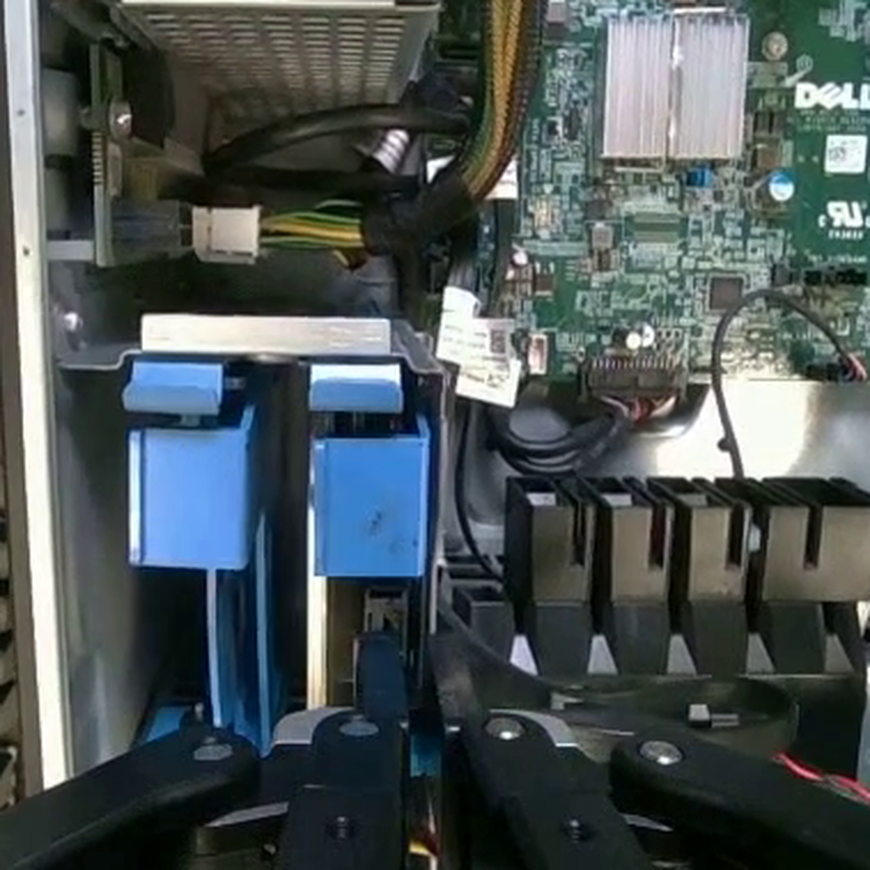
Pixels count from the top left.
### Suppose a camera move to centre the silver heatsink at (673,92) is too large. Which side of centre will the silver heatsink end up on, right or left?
left

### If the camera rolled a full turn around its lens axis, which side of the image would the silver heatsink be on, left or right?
right

